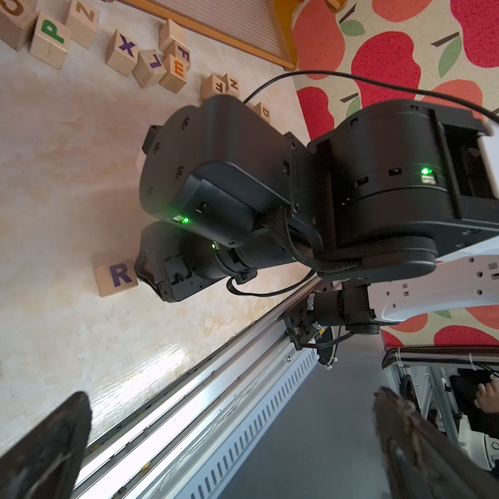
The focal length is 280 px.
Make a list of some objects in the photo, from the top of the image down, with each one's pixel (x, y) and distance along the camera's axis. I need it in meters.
- wooden letter block: [82, 20], 0.307 m
- wooden letter block: [170, 32], 0.401 m
- wooden letter block: [50, 43], 0.280 m
- wooden letter block: [177, 49], 0.405 m
- wooden letter block: [122, 53], 0.336 m
- wooden letter block: [149, 68], 0.360 m
- wooden letter block: [174, 79], 0.396 m
- wooden letter block: [232, 84], 0.478 m
- wooden letter block: [213, 85], 0.444 m

